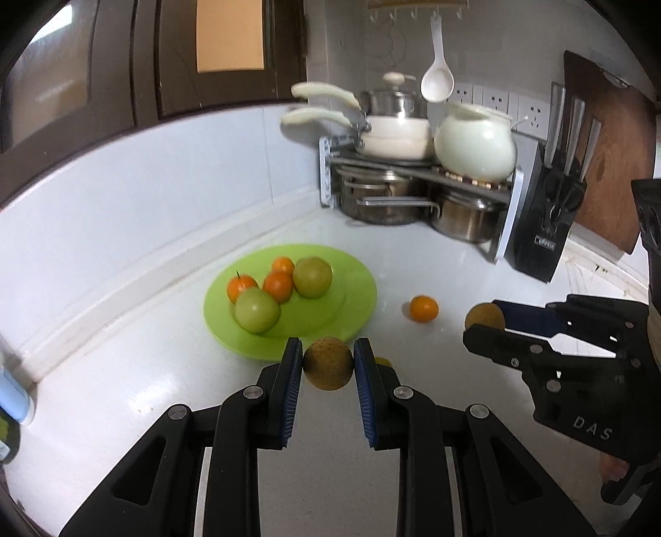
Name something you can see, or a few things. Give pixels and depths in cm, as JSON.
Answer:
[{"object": "green plate", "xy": [355, 305], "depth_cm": 29.6}, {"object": "brown fruit", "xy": [327, 364], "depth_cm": 11.1}]

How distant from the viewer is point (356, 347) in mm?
113

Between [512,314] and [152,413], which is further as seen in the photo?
[152,413]

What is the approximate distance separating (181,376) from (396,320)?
10.05 inches

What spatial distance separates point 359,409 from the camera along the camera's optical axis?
205 millimetres

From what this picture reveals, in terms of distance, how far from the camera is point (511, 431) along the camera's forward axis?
6.34 inches

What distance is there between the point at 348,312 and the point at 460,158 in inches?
11.78

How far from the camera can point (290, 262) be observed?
342 mm

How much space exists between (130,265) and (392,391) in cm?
40.0

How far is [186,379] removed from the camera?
22.8 centimetres

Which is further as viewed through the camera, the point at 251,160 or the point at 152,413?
the point at 251,160

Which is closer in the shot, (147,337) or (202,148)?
(147,337)

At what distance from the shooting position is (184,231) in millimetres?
363

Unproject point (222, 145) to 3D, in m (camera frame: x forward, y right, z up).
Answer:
(0.352, -0.174, 0.223)

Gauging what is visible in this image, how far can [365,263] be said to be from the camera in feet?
1.281

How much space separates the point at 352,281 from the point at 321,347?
8.69 inches

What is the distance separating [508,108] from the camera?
1.125 ft

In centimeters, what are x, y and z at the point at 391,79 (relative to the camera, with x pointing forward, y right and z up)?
(37.5, 12.7, 39.7)
